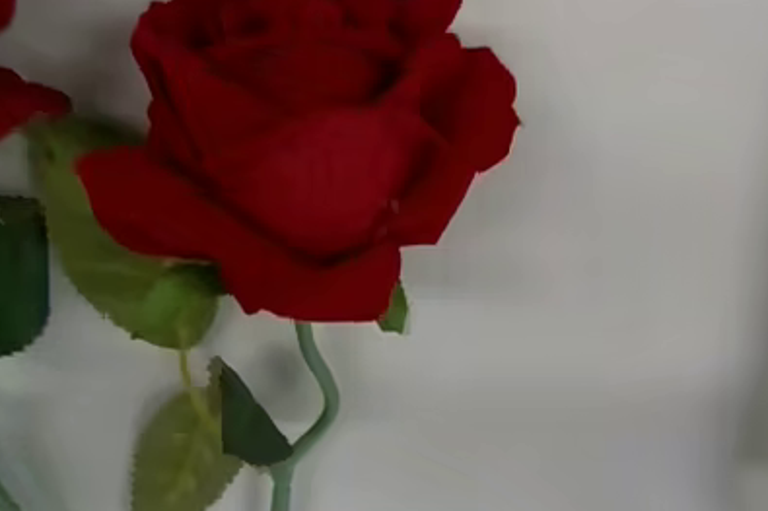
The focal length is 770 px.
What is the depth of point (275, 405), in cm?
23.2
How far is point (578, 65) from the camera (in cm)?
20.9
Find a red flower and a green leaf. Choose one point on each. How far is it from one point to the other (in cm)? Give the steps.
Red flower: at (24, 103), depth: about 17.9 cm
Green leaf: at (179, 461), depth: about 23.0 cm
Gap in the image plane: about 10.4 cm
Depth gap = 23.0 - 17.9 = 5.1 cm
Distance = sqrt(gap in the image plane^2 + depth gap^2) = sqrt(10.4^2 + 5.1^2) = 11.6 cm
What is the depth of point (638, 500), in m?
0.268
